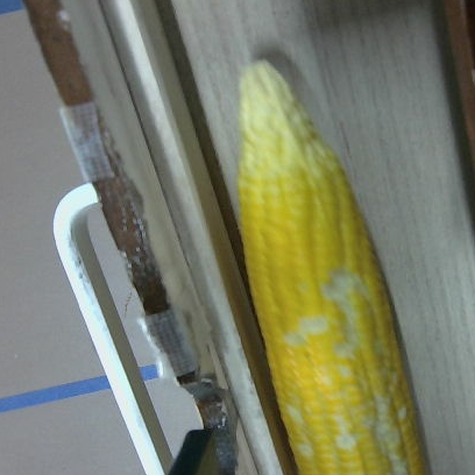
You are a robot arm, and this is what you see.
### What is the fingertip distance to the corn at (314, 273), in cm?
It measures 5.6 cm.

